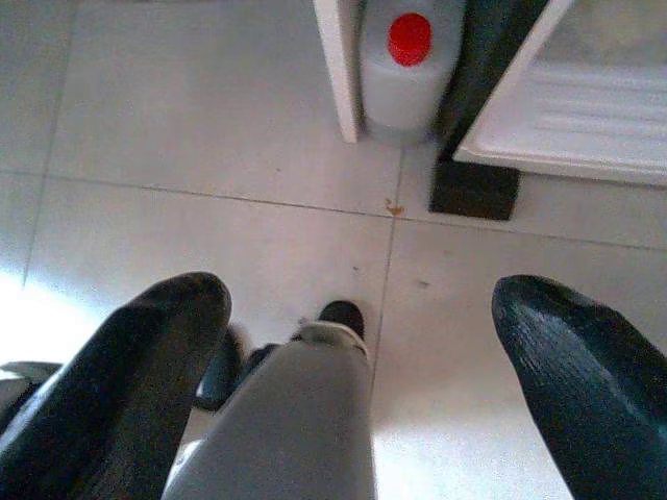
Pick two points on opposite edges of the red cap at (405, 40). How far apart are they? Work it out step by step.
Real span: about 4.1 cm
Opposite edges: (388, 40), (431, 40)
Span in pixels = 431 - 388 = 43 px
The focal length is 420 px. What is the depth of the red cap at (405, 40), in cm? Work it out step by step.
Distance = focal length * real span / span in pixels = 420 * 4.1 / 43 = 40.0 cm
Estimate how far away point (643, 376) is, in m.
0.060
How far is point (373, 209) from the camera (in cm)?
62.3
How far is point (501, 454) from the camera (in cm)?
58.0
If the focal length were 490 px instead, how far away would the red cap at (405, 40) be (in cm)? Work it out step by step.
Distance = focal length * real span / span in pixels = 490 * 4.1 / 43 = 46.7 cm
